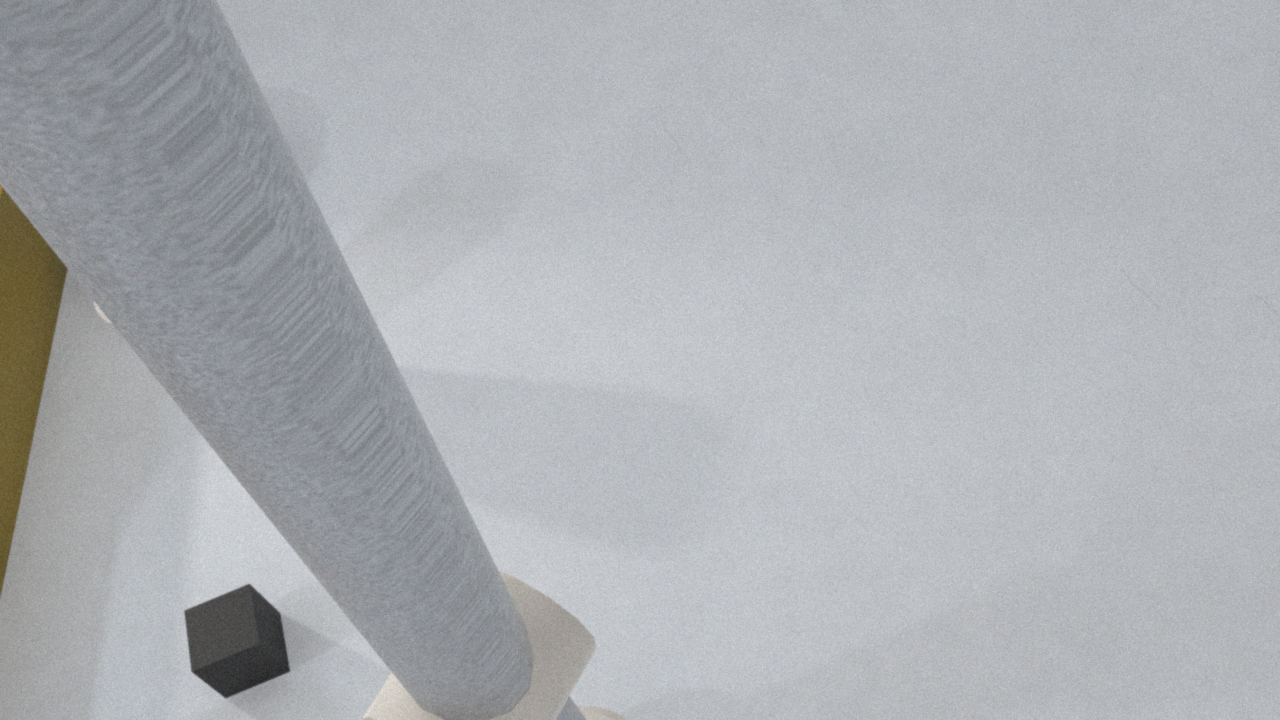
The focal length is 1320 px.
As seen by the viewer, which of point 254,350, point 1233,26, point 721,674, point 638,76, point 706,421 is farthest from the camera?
point 638,76

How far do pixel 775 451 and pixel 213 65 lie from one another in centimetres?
50.8

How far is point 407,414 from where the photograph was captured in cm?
30.9

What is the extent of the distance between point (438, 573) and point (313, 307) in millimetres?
120

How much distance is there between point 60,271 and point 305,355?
0.709 m

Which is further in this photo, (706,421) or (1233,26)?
(1233,26)

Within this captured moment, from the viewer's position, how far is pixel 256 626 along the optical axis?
2.150ft

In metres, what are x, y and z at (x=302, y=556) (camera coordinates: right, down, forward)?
(-0.085, 0.050, 0.333)

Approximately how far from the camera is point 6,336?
0.810 m

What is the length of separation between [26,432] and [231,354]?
63.7 centimetres

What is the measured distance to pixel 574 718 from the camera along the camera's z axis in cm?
50.7

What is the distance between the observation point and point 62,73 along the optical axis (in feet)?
0.610

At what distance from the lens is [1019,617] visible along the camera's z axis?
60.7cm

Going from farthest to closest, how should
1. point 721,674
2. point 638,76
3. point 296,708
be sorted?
point 638,76 > point 296,708 > point 721,674

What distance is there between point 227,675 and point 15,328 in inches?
11.82

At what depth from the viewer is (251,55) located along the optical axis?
3.247ft

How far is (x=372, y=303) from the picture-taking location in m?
0.814

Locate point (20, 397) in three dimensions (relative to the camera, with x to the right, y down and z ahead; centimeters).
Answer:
(-38.0, 2.3, 81.0)

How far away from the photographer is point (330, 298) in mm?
260

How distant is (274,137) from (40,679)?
1.907ft

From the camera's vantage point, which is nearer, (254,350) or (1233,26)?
(254,350)

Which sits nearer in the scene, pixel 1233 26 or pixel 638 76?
pixel 1233 26

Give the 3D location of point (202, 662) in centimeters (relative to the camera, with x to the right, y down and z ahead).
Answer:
(-21.5, 14.9, 65.0)
